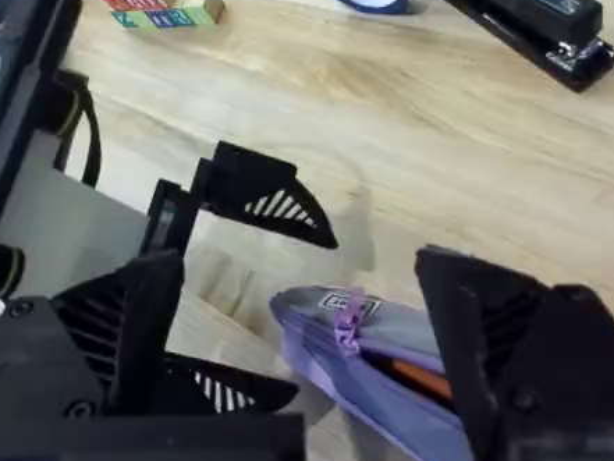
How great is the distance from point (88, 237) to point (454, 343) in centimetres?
16.9

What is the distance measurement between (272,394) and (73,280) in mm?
155

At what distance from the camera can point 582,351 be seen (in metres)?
0.12

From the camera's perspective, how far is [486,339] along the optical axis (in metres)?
0.13

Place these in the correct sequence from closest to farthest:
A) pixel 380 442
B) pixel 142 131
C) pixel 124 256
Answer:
pixel 124 256
pixel 380 442
pixel 142 131

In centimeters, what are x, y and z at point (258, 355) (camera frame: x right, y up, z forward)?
(-4.1, -10.4, 42.5)

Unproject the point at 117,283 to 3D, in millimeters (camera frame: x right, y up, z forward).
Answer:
(-58, -16, 156)

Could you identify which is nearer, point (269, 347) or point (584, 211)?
point (584, 211)

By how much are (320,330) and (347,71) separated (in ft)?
0.93

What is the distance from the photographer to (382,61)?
0.48 m

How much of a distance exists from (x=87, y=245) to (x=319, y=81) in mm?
332

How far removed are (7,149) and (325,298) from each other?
0.732 feet

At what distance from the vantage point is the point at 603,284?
34.9 cm

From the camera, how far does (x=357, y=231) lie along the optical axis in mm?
430

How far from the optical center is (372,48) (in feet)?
1.61

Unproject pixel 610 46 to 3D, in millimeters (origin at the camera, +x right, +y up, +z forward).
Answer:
(230, 140, 390)

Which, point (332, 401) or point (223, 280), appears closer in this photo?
point (332, 401)

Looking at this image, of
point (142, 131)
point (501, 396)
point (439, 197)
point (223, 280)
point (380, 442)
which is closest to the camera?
point (501, 396)

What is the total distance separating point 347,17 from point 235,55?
12.9 centimetres

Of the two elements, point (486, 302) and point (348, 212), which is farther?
point (348, 212)

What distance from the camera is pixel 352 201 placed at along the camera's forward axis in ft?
1.45

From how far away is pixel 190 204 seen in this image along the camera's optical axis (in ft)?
0.96

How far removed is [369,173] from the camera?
1.462 ft
